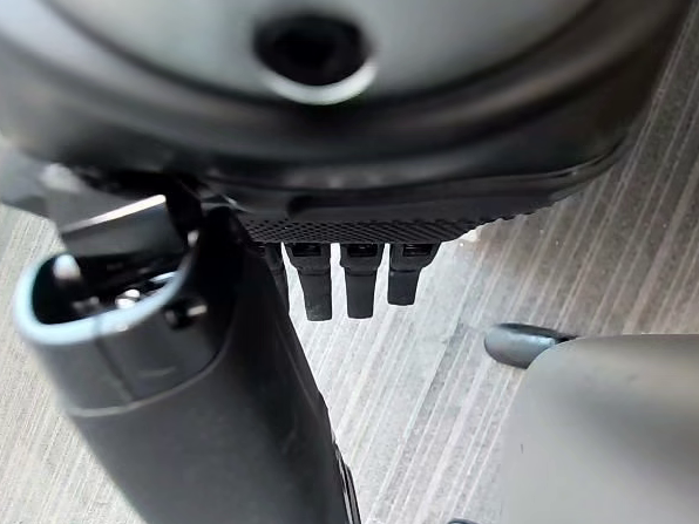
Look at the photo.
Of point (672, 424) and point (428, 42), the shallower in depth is point (428, 42).
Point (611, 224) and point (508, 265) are 15.3 cm apart.
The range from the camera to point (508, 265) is 52.8 cm.
